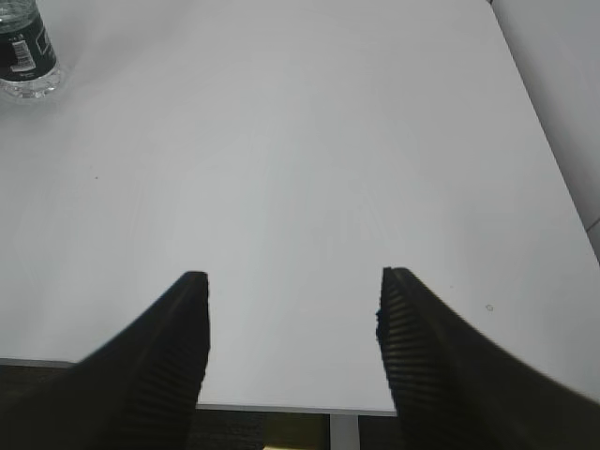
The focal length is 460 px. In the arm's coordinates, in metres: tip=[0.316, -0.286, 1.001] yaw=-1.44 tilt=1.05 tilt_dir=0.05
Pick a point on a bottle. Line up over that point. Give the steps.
Bottle: pixel (26, 52)
Spot straight below the gripper: (242, 447)
Error right in the image ≈ -0.205 m
Error up in the image ≈ 0.291 m
Image right, in the arm's axes = (cos(yaw), sin(yaw)) = (cos(-1.44), sin(-1.44)) = (0.130, -0.991)
Image up, in the arm's axes = (-sin(yaw), cos(yaw)) = (0.991, 0.130)
Move = error right × image right + error up × image up = -0.205 × (0.130, -0.991) + 0.291 × (0.991, 0.130) = (0.262, 0.241) m
New position = tip + move = (0.316, -0.286) + (0.262, 0.241) = (0.578, -0.045) m
Length of the move = √(0.262² + 0.241²) = 0.356 m
Lined up before moving (within 0.02 m)? 0.356 ≥ 0.02, so no
